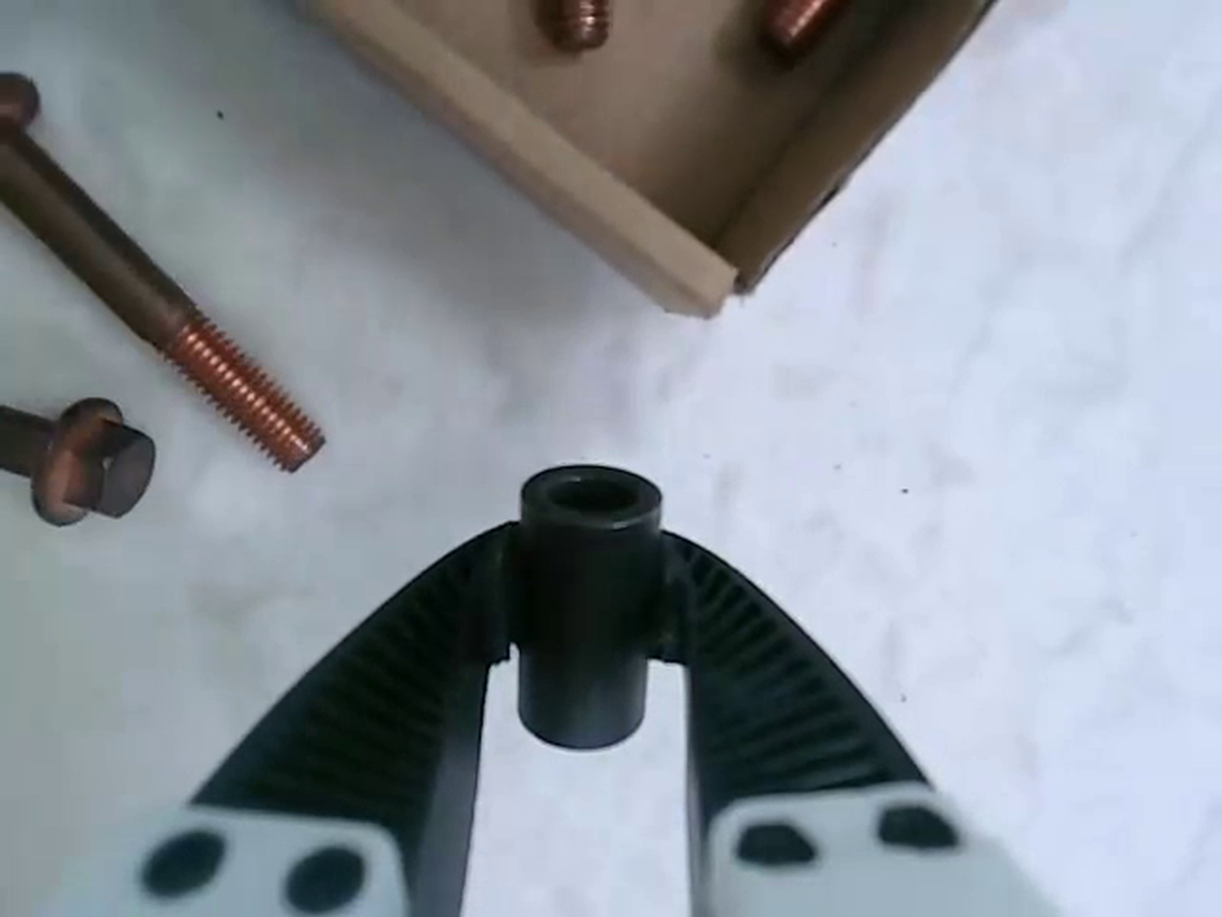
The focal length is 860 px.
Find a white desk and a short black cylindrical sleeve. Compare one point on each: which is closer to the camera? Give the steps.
White desk: pixel (993, 440), depth ≈ 15.6 cm
Short black cylindrical sleeve: pixel (589, 640), depth ≈ 11.3 cm
Compare the depths: 11.3 < 15.6
Closer: short black cylindrical sleeve
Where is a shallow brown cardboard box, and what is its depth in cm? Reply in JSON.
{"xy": [688, 268], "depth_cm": 10.1}
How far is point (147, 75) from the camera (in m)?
0.138
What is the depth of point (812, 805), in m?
0.079
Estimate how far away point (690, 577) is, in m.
0.115
